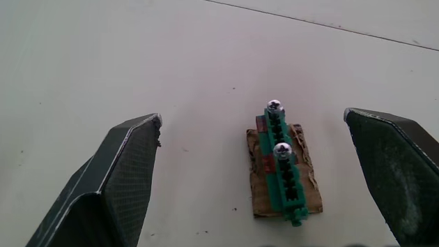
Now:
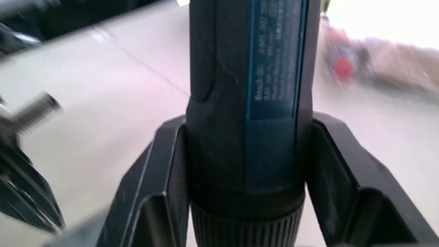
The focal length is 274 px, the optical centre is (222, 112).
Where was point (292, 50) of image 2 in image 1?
moved
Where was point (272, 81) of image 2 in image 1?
moved
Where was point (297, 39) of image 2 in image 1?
moved
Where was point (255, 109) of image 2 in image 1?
moved
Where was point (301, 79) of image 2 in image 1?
moved
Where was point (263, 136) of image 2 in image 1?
moved
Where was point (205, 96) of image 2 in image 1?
moved
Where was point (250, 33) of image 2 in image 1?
moved
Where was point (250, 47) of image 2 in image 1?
moved
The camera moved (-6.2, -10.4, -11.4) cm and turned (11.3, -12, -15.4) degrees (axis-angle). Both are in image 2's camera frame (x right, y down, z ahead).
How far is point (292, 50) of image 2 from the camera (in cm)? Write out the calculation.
In image 1: it moved, so can't triangulate
Depth ≈ 6.3 cm
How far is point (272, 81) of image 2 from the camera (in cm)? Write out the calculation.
In image 1: it moved, so can't triangulate
Depth ≈ 6.4 cm
